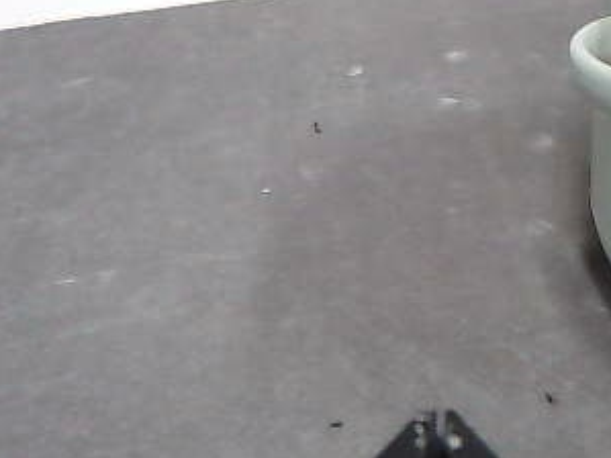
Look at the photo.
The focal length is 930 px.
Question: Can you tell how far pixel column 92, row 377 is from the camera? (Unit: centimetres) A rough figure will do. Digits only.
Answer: 36

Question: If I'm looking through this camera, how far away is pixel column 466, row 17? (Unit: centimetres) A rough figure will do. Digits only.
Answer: 63

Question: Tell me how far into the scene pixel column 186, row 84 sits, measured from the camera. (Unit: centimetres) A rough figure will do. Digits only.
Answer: 62

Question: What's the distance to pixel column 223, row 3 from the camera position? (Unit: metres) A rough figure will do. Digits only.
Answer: 0.75

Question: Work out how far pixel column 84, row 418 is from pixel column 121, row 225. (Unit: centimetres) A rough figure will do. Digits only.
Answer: 14

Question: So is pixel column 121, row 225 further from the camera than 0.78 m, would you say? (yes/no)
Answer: No.

